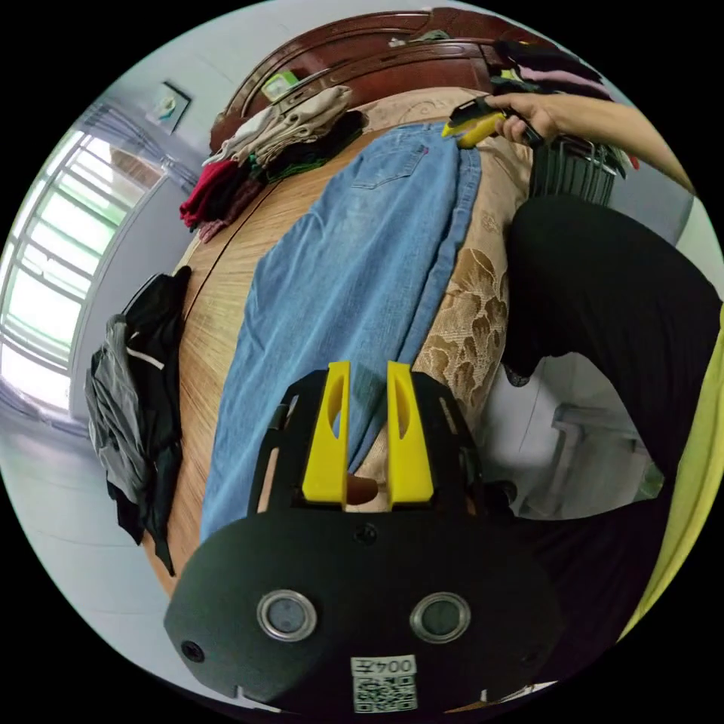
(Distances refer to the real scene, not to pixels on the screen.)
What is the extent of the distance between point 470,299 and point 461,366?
115 millimetres

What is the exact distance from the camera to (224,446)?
43.6cm

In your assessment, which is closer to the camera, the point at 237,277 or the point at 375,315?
the point at 375,315

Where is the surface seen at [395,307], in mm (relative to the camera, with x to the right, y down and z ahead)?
(50, -98, 328)

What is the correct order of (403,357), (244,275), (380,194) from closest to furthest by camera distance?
(403,357), (380,194), (244,275)

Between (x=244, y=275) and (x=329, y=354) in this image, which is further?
(x=244, y=275)

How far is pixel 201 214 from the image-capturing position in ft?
2.69

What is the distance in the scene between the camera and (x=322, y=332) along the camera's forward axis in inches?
14.81

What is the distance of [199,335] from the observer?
2.300 feet

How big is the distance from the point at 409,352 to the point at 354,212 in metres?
0.41

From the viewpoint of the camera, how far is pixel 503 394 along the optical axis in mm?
967

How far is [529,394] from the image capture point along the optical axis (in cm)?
90.8

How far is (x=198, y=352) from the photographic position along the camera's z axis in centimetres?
66.4

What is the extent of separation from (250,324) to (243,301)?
0.18 metres

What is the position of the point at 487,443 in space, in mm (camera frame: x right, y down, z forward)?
(632, 378, 947)

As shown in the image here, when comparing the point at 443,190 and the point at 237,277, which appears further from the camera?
the point at 237,277

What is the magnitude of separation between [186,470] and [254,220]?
1131mm

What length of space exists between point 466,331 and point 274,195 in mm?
1187

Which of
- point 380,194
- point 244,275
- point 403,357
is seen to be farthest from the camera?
point 244,275

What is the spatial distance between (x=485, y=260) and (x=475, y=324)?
5.11 inches

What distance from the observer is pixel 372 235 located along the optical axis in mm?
400

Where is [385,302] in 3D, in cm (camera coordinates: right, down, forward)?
(3.4, -11.0, 33.9)

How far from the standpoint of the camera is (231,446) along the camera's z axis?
0.42 m
